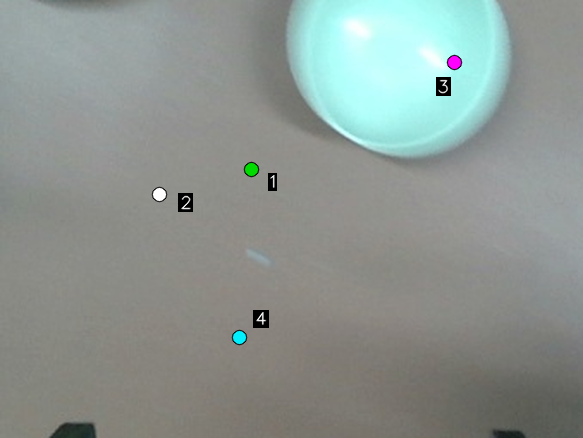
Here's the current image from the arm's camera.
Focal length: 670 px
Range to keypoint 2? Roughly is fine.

approximately 49 centimetres

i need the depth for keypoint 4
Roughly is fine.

approximately 50 centimetres

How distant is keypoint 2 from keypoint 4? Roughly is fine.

approximately 12 centimetres

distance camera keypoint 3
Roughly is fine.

approximately 46 centimetres

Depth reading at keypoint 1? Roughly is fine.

approximately 49 centimetres

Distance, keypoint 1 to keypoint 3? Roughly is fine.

approximately 16 centimetres

